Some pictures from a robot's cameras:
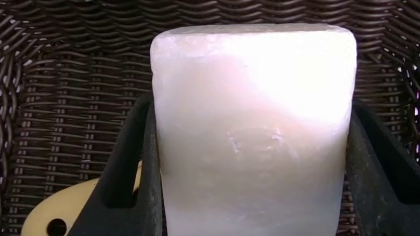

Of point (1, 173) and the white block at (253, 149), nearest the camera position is the white block at (253, 149).
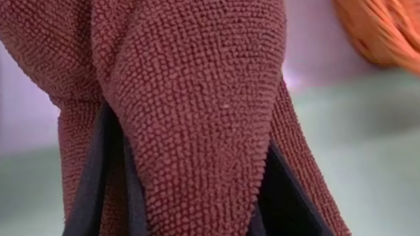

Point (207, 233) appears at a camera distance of eight centimetres.
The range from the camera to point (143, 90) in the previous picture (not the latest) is twenty-one centimetres.
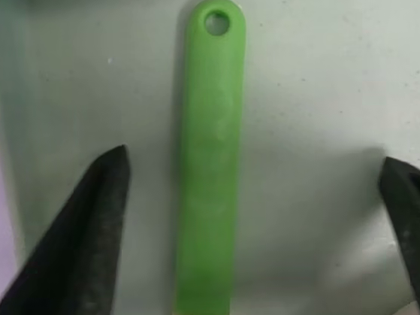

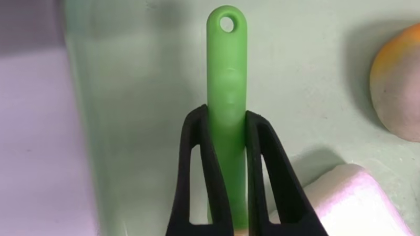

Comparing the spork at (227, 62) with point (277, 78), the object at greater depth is point (277, 78).
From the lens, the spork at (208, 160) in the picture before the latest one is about twelve centimetres away.
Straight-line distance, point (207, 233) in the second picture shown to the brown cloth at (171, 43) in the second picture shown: three centimetres.
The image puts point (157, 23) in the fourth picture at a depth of sixteen centimetres.
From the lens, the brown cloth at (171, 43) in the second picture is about nine centimetres away.
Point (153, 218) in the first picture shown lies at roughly twelve centimetres from the camera.
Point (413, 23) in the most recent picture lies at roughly seventeen centimetres from the camera.
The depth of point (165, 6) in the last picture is sixteen centimetres.
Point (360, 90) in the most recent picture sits seventeen centimetres from the camera.
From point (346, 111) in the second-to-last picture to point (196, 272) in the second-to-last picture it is six centimetres.
